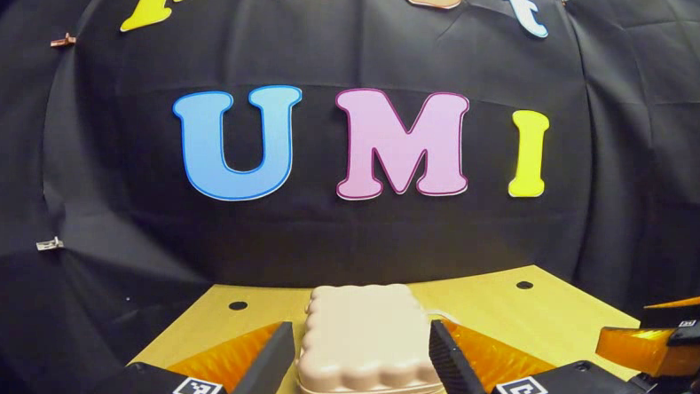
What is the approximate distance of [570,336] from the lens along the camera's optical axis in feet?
1.487

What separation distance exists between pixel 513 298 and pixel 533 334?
19.7 cm

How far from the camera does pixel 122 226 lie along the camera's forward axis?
63.2 centimetres

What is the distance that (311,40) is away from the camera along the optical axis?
2.219 feet

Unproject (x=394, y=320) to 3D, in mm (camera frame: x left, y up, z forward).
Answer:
(-79, -259, 474)

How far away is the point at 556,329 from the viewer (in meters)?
0.503

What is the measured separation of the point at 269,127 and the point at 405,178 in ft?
1.284

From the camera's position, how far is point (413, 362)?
13.78 inches

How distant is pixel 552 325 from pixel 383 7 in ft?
3.716

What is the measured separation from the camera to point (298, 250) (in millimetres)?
795

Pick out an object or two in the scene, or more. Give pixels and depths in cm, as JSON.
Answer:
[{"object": "pale pink suitcase", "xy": [366, 347], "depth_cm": 39.5}]

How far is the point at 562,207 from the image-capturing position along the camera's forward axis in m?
0.840

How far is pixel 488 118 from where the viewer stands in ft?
2.507

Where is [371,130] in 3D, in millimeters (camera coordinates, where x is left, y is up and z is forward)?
(-55, 198, 728)

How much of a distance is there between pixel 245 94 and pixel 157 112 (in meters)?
0.270
